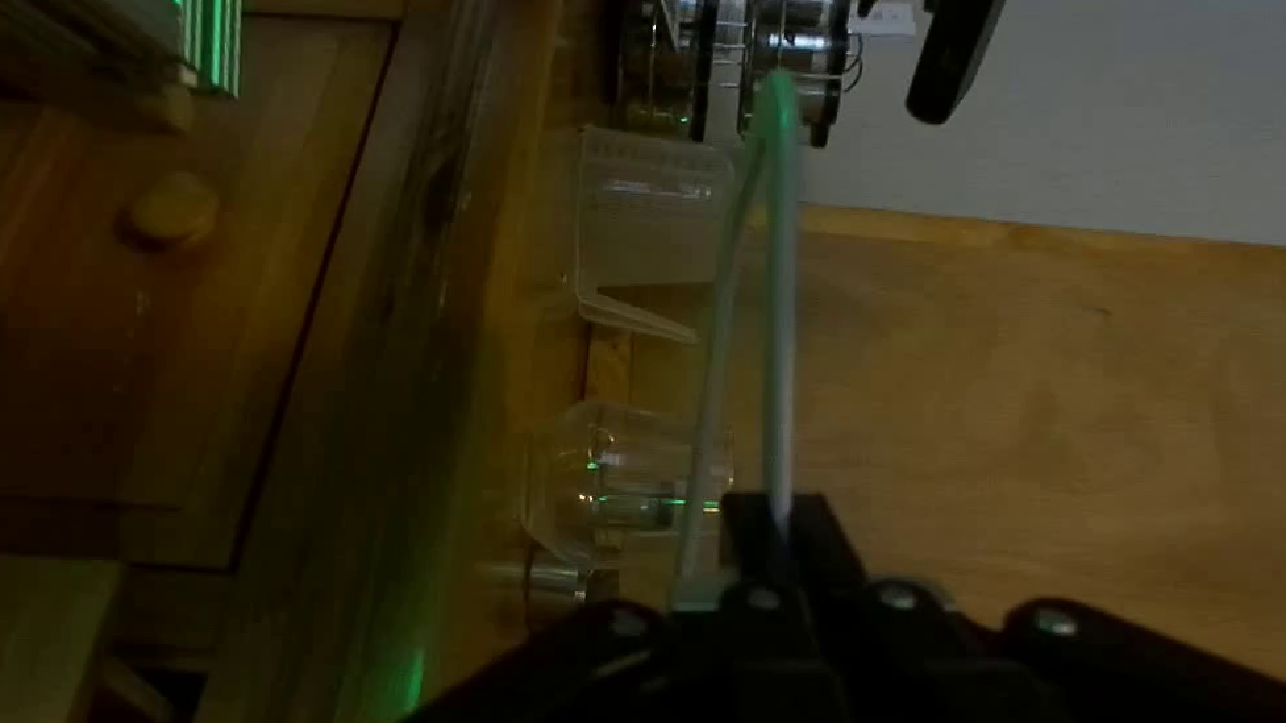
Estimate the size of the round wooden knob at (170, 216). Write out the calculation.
Actual size ~ 4.5 cm
Endpoints: (141, 240), (209, 186)
Size in the image = sqrt((209 - 141)**2 + (240 - 186)**2) = 87 px
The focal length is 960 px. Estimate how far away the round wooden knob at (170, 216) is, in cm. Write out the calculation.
Distance = focal length * actual size / size in the image = 960 * 4.5 / 87 = 49.7 cm
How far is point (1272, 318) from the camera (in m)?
0.959
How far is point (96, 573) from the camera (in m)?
0.334
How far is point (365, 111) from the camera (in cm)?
57.5
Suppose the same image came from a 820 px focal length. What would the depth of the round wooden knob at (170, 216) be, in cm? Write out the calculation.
Distance = focal length * actual size / size in the image = 820 * 4.5 / 87 = 42.4 cm
